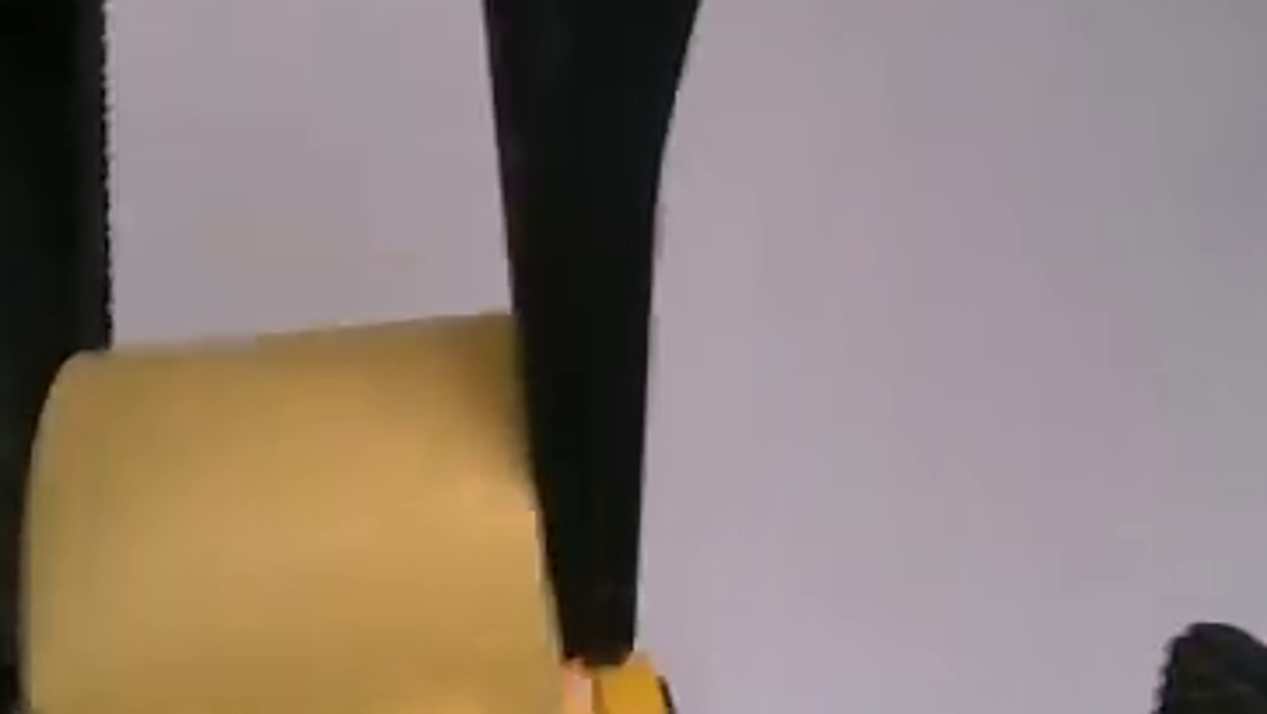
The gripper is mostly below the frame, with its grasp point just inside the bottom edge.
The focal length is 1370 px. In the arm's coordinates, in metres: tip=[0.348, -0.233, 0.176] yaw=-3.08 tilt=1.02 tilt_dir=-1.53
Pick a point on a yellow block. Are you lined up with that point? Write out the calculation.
Yellow block: at (292, 593)
Where the gripper would land if it went straight down: (572, 712)
Offset right in the picture ≈ -0.017 m
Offset up in the picture ≈ 0.002 m
Picture right, in the arm's axes = (cos(yaw), sin(yaw)) = (cos(-3.08), sin(-3.08)) = (-0.998, -0.062)
Picture up, in the arm's axes = (-sin(yaw), cos(yaw)) = (0.062, -0.998)
Move = offset right × picture right + offset up × picture up = -0.017 × (-0.998, -0.062) + 0.002 × (0.062, -0.998) = (0.017, -0.001) m
Target = tip + move = (0.348, -0.233) + (0.017, -0.001) = (0.365, -0.234) m
Distance to move = √(0.017² + (-0.001)²) = 0.017 m
Lined up (within 0.02 m)? 0.017 < 0.02, so yes
